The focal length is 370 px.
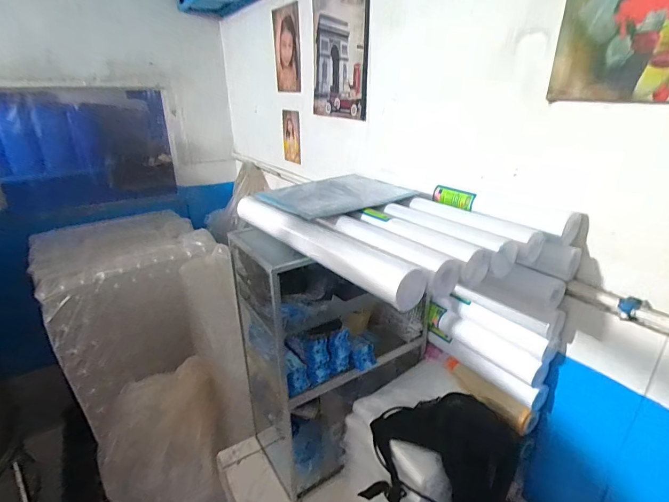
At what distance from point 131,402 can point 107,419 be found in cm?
13.9

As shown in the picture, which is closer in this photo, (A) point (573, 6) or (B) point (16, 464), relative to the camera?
(A) point (573, 6)

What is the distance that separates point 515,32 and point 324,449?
0.963 metres

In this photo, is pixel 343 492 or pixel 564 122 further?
pixel 343 492

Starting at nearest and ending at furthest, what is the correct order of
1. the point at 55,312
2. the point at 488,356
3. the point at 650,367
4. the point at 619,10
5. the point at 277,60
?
the point at 619,10, the point at 650,367, the point at 488,356, the point at 55,312, the point at 277,60

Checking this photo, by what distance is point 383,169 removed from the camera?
41.19 inches

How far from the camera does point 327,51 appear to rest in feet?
3.770

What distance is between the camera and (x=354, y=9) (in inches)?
39.74

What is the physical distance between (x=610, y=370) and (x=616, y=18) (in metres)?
0.566

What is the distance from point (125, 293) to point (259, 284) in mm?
845

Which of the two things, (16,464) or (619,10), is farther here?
(16,464)

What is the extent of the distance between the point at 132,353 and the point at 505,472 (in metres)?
1.349

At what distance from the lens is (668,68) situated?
1.657 feet

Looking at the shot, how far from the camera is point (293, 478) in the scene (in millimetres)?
904

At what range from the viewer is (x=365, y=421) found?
847 mm

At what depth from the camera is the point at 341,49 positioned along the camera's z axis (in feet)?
3.600

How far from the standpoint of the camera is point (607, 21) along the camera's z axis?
55.1cm

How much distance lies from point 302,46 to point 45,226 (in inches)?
53.87

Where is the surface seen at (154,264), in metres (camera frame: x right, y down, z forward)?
(-0.651, 0.049, 1.357)

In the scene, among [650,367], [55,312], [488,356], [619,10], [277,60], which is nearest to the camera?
[619,10]

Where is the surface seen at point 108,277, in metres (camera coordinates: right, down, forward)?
(-0.808, 0.094, 1.342)

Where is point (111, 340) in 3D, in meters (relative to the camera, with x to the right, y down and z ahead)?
(-0.833, 0.333, 1.399)

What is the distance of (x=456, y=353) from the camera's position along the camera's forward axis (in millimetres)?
874
